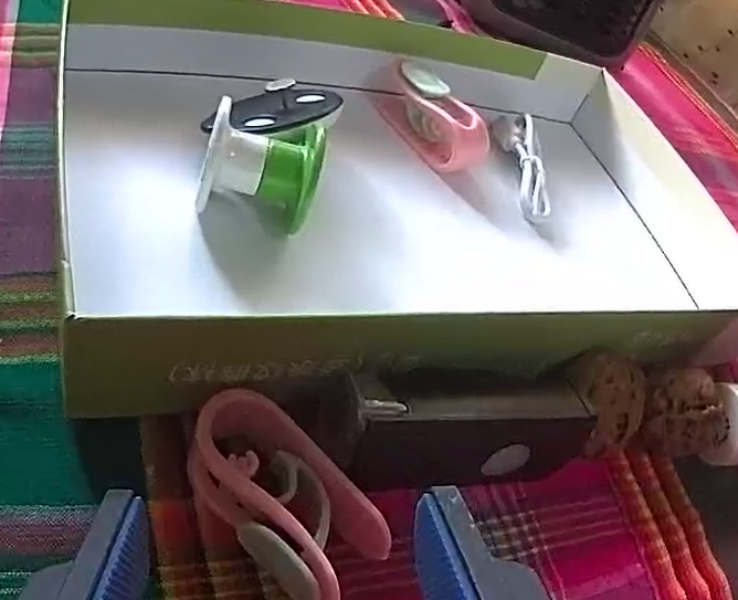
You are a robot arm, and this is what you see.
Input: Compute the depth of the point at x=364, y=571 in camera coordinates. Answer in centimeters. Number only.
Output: 14.3
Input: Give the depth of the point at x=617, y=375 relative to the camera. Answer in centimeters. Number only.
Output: 17.8
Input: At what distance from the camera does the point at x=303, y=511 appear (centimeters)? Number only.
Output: 13.6
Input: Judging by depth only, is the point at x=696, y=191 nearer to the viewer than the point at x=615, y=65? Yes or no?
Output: Yes.
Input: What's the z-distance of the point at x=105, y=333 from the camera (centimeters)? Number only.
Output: 11.9
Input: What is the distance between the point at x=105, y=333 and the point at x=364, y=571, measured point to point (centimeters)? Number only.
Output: 7.6
